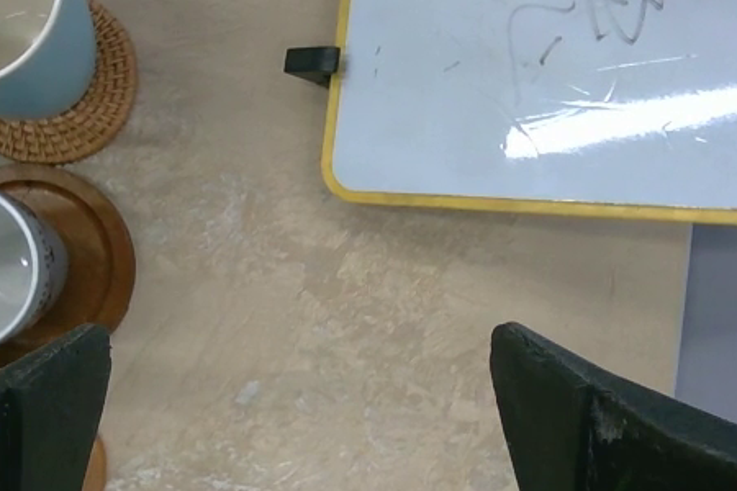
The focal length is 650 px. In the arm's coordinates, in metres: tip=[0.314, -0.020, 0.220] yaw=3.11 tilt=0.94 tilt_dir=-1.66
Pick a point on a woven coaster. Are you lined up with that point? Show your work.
Woven coaster: pixel (81, 131)
Spot straight below the gripper: (272, 313)
Offset right in the image ≈ -0.102 m
Offset up in the image ≈ 0.098 m
Image right, in the arm's axes = (cos(yaw), sin(yaw)) = (cos(3.11), sin(3.11)) = (-1.000, 0.032)
Image up, in the arm's axes = (-sin(yaw), cos(yaw)) = (-0.032, -1.000)
Move = offset right × image right + offset up × image up = -0.102 × (-1.000, 0.032) + 0.098 × (-0.032, -1.000) = (0.099, -0.101) m
Goal = tip + move = (0.314, -0.020) + (0.099, -0.101) = (0.413, -0.121) m
Length of the move = √(0.099² + (-0.101)²) = 0.141 m
Lined up (within 0.02 m)? 0.141 ≥ 0.02, so no
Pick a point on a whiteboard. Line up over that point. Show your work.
Whiteboard: pixel (575, 38)
Spot straight below the gripper: (272, 313)
Offset right in the image ≈ 0.131 m
Offset up in the image ≈ 0.122 m
Image right, in the arm's axes = (cos(yaw), sin(yaw)) = (cos(3.11), sin(3.11)) = (-1.000, 0.032)
Image up, in the arm's axes = (-sin(yaw), cos(yaw)) = (-0.032, -1.000)
Move = offset right × image right + offset up × image up = 0.131 × (-1.000, 0.032) + 0.122 × (-0.032, -1.000) = (-0.135, -0.118) m
Goal = tip + move = (0.314, -0.020) + (-0.135, -0.118) = (0.179, -0.138) m
Length of the move = √((-0.135)² + (-0.118)²) = 0.179 m
Lined up to begin with (within 0.02 m)? 0.179 ≥ 0.02, so no
